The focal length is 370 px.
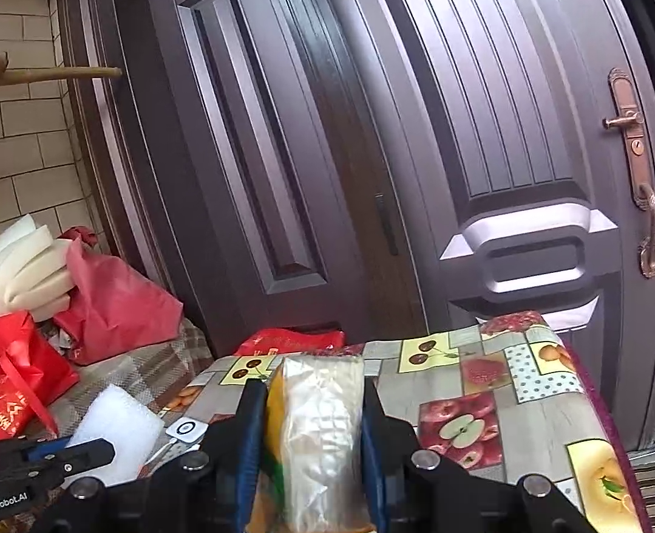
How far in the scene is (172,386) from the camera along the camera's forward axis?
863 millimetres

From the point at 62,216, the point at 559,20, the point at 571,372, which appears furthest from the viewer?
the point at 62,216

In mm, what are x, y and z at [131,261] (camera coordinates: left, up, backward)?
(605, 23, -1047)

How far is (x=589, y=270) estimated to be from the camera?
0.823 m

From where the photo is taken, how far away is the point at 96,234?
3.594 feet

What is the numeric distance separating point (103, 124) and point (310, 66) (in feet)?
2.144

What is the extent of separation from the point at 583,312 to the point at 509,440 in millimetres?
656

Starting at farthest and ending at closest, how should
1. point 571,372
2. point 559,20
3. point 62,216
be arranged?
point 62,216, point 559,20, point 571,372

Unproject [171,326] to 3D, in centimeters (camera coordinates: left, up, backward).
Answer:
(39.8, -15.0, -89.0)

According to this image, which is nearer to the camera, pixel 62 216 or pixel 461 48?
pixel 461 48

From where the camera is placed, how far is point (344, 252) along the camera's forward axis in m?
1.028

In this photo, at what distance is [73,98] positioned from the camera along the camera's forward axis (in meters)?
0.929

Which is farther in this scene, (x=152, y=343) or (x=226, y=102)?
(x=226, y=102)

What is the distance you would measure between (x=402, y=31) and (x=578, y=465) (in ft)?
3.191

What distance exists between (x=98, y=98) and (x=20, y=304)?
66.7cm

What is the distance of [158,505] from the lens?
5.5cm

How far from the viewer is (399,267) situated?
0.868m

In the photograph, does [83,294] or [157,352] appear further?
[157,352]

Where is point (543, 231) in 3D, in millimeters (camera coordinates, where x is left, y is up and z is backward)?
(-554, 97, -847)

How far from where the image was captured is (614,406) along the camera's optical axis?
88.0cm

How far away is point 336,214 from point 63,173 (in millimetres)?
940

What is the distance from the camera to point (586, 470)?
30.8cm

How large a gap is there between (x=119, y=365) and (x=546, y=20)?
1359 millimetres
